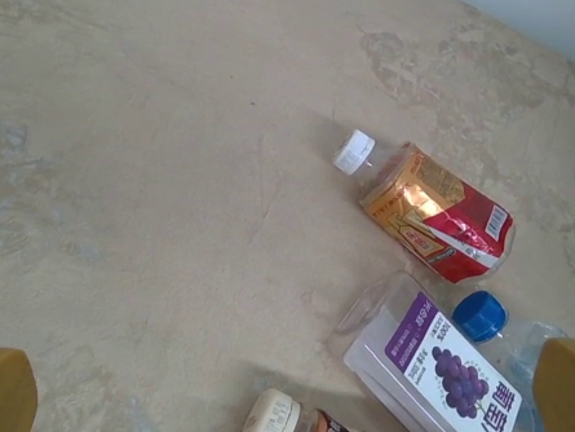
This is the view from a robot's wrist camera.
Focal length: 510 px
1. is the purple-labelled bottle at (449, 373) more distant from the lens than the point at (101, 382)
Yes
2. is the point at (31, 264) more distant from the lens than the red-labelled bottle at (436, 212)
No
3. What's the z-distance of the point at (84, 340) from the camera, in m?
0.256 m or so.
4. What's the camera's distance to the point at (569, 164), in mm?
Roughly 537 mm.
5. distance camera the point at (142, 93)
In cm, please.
The point at (142, 93) sits about 32.4 cm away.
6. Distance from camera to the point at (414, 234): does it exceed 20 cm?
Yes
